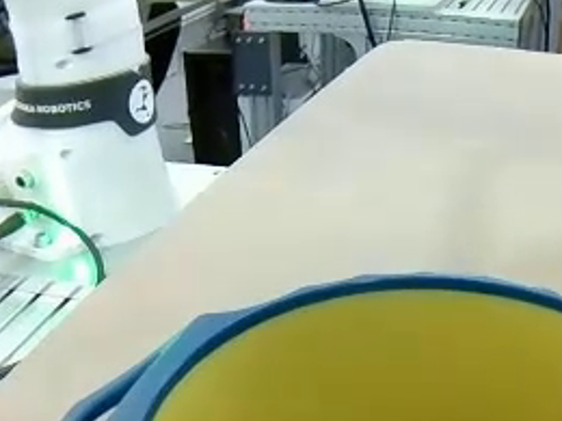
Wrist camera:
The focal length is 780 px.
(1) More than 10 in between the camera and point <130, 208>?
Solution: yep
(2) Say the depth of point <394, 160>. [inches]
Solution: 18.6 in
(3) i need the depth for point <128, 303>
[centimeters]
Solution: 34.6 cm
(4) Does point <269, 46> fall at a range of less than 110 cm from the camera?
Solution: nope
